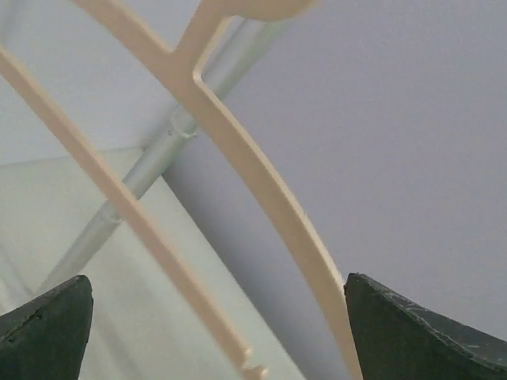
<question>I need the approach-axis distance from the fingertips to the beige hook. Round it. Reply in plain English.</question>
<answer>About 12 centimeters, forward only.</answer>
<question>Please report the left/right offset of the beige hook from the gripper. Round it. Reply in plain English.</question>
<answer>2 centimeters to the left, approximately.</answer>
